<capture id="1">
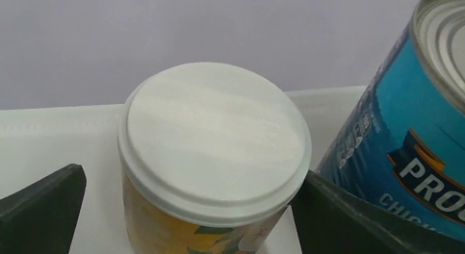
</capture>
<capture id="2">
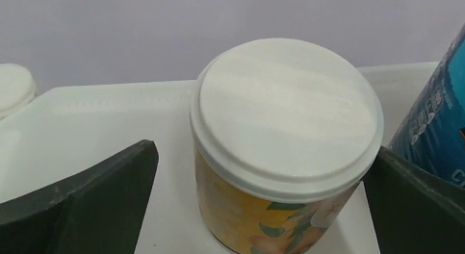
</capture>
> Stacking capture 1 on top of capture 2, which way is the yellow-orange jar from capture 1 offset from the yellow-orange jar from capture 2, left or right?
left
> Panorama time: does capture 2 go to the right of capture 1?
no
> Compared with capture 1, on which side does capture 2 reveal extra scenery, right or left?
left
